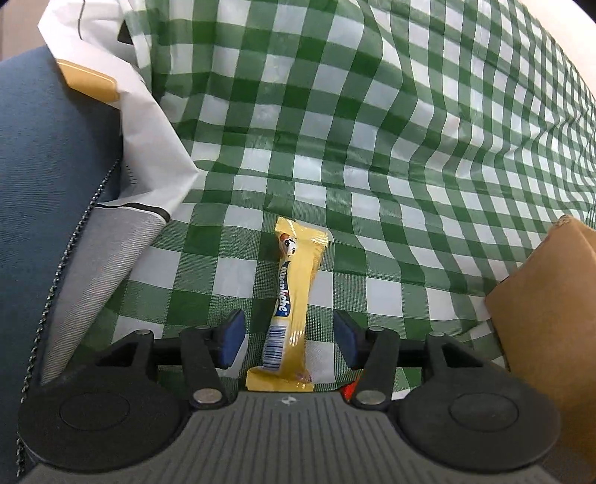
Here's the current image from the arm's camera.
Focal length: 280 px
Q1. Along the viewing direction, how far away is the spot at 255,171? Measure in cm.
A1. 28.3 cm.

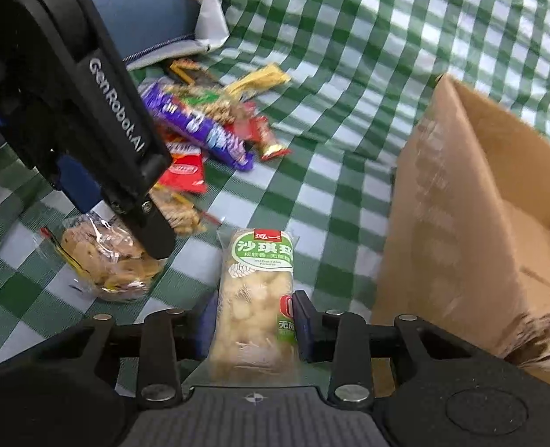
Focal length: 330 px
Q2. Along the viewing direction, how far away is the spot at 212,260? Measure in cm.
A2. 21.6 cm.

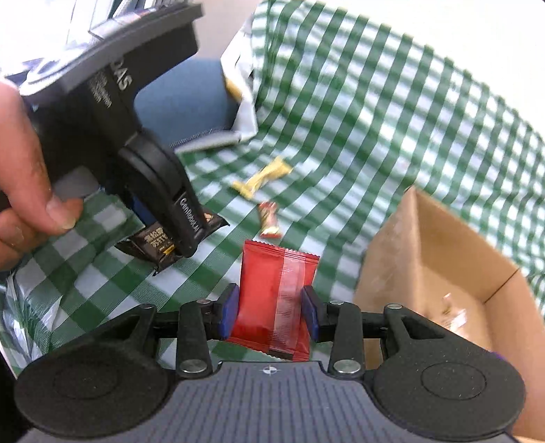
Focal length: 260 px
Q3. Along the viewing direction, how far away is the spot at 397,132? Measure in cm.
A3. 51.5 cm.

